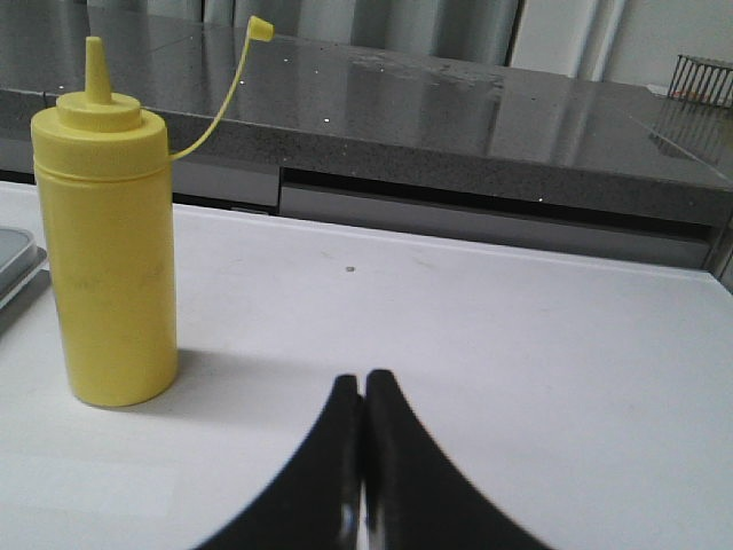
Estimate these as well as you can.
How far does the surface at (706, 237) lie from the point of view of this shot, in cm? Looks like 59.5 cm.
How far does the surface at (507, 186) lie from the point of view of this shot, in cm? Roughly 55.5 cm.
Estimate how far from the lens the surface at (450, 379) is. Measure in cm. 39.7 cm or so.
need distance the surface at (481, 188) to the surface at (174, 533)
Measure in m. Straight line: 0.406 m.
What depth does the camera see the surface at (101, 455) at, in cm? It's 30.5 cm away.
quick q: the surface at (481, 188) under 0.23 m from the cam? no
